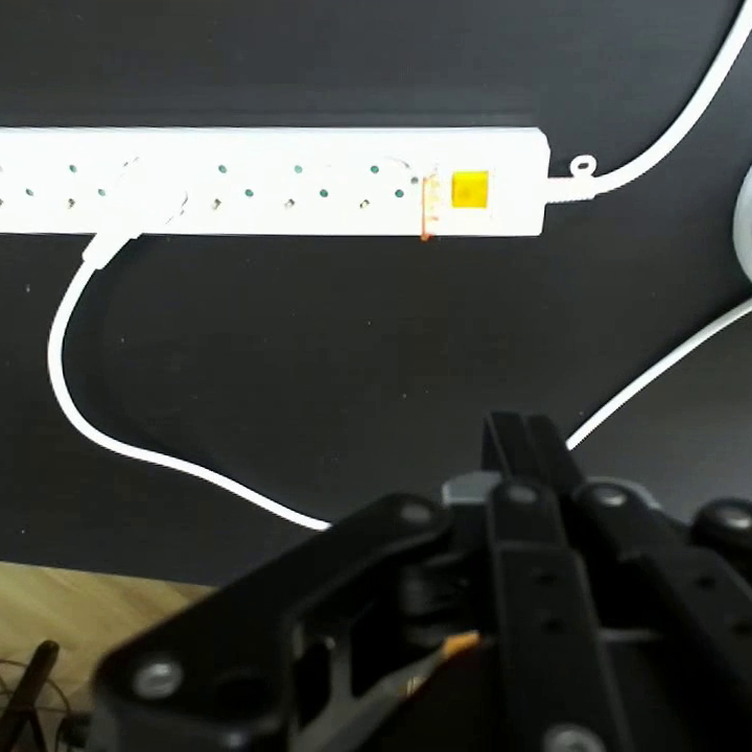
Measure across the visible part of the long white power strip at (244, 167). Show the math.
Real size ~ 5.7 cm
Edges: (244, 128), (244, 234)
Size in pixels = 234 - 128 = 106 px
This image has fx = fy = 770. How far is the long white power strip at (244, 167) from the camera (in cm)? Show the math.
Distance = focal length * real size / size in pixels = 770 * 5.7 / 106 = 41.4 cm
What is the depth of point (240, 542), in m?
0.60
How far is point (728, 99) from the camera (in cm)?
41.2
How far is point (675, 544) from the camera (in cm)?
10.9
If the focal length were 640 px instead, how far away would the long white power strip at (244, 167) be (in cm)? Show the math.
Distance = focal length * real size / size in pixels = 640 * 5.7 / 106 = 34.4 cm
